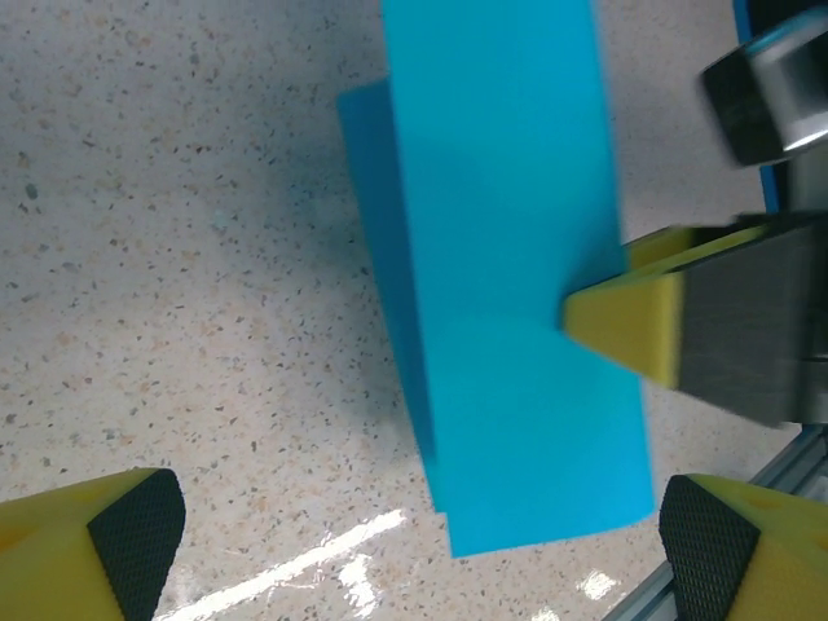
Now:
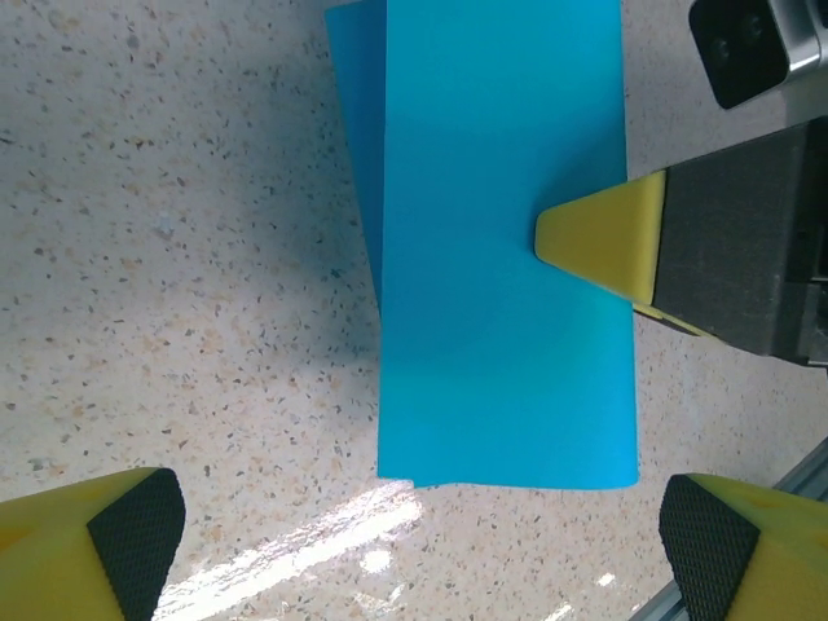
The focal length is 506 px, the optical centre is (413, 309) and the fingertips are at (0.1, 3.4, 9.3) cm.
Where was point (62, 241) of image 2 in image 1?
[133, 233]
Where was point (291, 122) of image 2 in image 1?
[327, 133]
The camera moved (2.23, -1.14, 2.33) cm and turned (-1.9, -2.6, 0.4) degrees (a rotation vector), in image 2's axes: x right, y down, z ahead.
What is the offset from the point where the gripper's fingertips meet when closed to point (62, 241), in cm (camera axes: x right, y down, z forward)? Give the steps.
Same point in image 1: (133, 233)
Lens distortion: small
With the camera's turn undone = (133, 233) rotated by (1.9, 2.6, -0.4) degrees = (160, 220)
Parallax in x = 160 - 62 = 98 px
Pixels from centre = 160 - 413 = -253 px
Depth = (focal length * move right - pixels from centre * move ahead) / parallax = (506 * 2.23 - (-253) * 2.33) / 98 = (1128.38 - (-589.49)) / 98 = 1717.87 / 98 = 17.5 cm
Right of the camera ~ -12.3 cm
Down from the camera ~ -2.4 cm
From the fingertips = (right, down, depth) - fingertips = (-12.3, -2.4, 17.5) - (0.1, 3.4, 9.3) = (-12.4, -5.8, 8.2) cm
Would closing now pinch that exact spot? no
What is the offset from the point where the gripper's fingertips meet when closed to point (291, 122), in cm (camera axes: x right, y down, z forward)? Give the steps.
Same point in image 1: (327, 133)
Lens distortion: small
With the camera's turn undone = (327, 133) rotated by (1.9, 2.6, -0.4) degrees = (348, 116)
Parallax in x = 348 - 291 = 57 px
Pixels from centre = 348 - 413 = -65 px
Depth = (focal length * move right - pixels from centre * move ahead) / parallax = (506 * 2.23 - (-65) * 2.33) / 57 = (1128.38 - (-151.45)) / 57 = 1279.83 / 57 = 22.5 cm
Right of the camera = (x - centre x) * depth / focal length = (291 - 413) * 22.5 / 506 = -5.4 cm
Down from the camera = (y - centre y) * depth / focal length = (122 - 309) * 22.5 / 506 = -8.3 cm
From the fingertips = (right, down, depth) - fingertips = (-5.4, -8.3, 22.5) - (0.1, 3.4, 9.3) = (-5.5, -11.7, 13.2) cm
Would closing now pinch that exact spot? no
